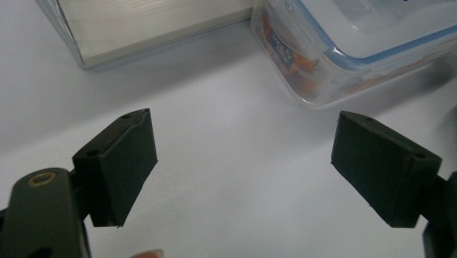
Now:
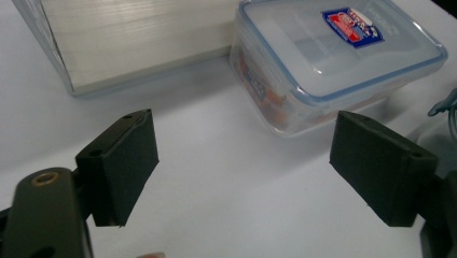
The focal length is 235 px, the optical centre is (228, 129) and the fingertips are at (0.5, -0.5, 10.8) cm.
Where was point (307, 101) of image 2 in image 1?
[345, 64]
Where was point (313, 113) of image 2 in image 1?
[350, 79]
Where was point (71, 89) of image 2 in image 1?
[81, 62]
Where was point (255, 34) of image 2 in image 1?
out of view
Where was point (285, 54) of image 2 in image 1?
[319, 10]
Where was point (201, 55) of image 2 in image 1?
[219, 19]
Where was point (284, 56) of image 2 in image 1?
[317, 12]
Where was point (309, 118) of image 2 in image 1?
[345, 86]
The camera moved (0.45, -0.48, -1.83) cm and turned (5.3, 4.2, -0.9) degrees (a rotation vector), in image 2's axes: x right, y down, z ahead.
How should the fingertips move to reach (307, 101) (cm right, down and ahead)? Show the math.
Same point in image 1: (345, 64)
Lens distortion: small
With the camera's turn undone = (345, 64) rotated by (-5.3, -4.2, 0.9) degrees = (323, 90)
Disparity in x = 323 - 307 = 16 px
Pixels from centre = 323 - 228 = 95 px
Depth = (focal length * move right - pixels from centre * move ahead) / disparity = (235 * 0.45 - 95 * (-1.83)) / 16 = (105.75 - (-173.85)) / 16 = 279.6 / 16 = 17.5 cm
Right of the camera = (x - centre x) * depth / focal length = (307 - 228) * 17.5 / 235 = 5.9 cm
Down from the camera = (y - centre y) * depth / focal length = (101 - 129) * 17.5 / 235 = -2.1 cm
From the fingertips = (right, down, depth) - fingertips = (5.9, -2.1, 17.5) - (0.5, -0.5, 10.8) = (5.4, -1.6, 6.7) cm
Between the fingers? no
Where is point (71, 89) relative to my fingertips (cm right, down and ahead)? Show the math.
Same point in image 1: (81, 62)
Lens distortion: small
With the camera's turn undone = (81, 62) rotated by (-5.3, -4.2, 0.9) degrees = (61, 80)
Disparity in x = 61 - 71 = -10 px
Pixels from centre = 61 - 228 = -167 px
Depth = (focal length * move right - pixels from centre * move ahead) / disparity = (235 * 0.45 - (-167) * (-1.83)) / (-10) = (105.75 - 305.61) / (-10) = -199.86 / (-10) = 20.0 cm
Right of the camera = (x - centre x) * depth / focal length = (71 - 228) * 20.0 / 235 = -13.4 cm
Down from the camera = (y - centre y) * depth / focal length = (89 - 129) * 20.0 / 235 = -3.4 cm
From the fingertips = (right, down, depth) - fingertips = (-13.4, -3.4, 20.0) - (0.5, -0.5, 10.8) = (-13.9, -2.9, 9.2) cm
Between the fingers? no
